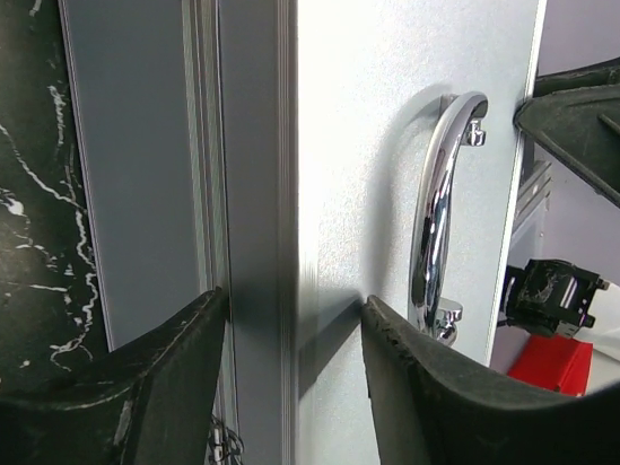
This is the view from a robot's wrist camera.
Camera distance of the spot at x=112, y=238 in m?
Answer: 0.20
Estimate depth: the spot at x=101, y=234. Use m.
Answer: 0.22
So how much further back is the spot at x=476, y=259 than the spot at x=364, y=404, then in m?
Answer: 0.05
Need depth of the handle at x=439, y=196 from the camera. Use m.
Answer: 0.15
Which object has the greater depth, the spot at x=352, y=251 or the spot at x=576, y=141?
Answer: spot at x=576, y=141
